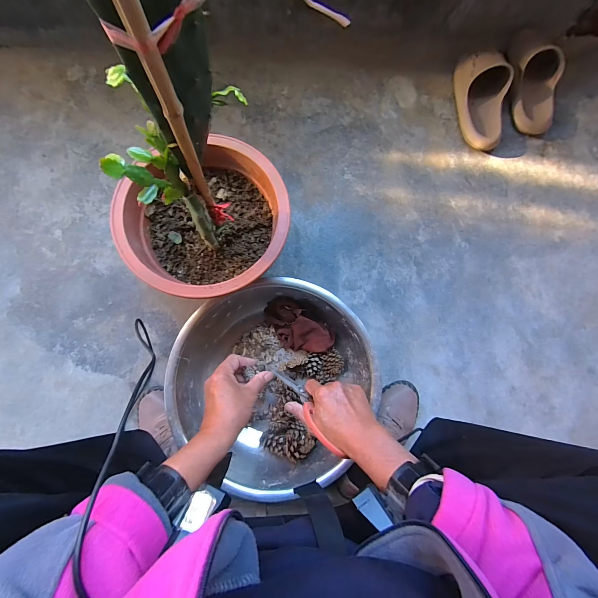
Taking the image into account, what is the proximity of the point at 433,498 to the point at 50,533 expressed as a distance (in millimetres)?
339

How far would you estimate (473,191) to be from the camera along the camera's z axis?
70.0cm

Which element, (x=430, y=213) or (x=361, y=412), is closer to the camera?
(x=361, y=412)

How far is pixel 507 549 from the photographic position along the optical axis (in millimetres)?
247

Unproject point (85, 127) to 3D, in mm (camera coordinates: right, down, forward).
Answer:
(-503, -404, 685)

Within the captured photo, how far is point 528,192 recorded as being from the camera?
691 millimetres

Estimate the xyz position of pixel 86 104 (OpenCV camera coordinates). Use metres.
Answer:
(-0.492, -0.451, 0.675)

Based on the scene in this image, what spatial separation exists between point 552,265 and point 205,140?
778mm

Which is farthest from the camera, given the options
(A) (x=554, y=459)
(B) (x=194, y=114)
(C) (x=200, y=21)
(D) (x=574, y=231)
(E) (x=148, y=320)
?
(D) (x=574, y=231)

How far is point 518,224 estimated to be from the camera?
0.68m

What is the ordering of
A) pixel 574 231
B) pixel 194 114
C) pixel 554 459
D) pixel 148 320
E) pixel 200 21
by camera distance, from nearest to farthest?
pixel 200 21 → pixel 194 114 → pixel 554 459 → pixel 148 320 → pixel 574 231

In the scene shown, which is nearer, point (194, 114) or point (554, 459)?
point (194, 114)

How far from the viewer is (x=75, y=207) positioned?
65.2 cm

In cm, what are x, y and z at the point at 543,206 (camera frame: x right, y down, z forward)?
(57.8, -21.8, 68.8)

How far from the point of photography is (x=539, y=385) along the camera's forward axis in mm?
639

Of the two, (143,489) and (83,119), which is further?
(83,119)

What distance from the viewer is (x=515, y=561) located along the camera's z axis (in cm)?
24.0

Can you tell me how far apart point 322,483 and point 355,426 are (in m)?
0.19

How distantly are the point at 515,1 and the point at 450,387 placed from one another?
2.934 ft

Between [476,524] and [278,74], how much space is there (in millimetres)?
933

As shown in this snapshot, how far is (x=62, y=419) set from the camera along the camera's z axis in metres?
0.57

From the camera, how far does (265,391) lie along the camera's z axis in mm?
605

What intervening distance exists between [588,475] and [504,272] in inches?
19.09
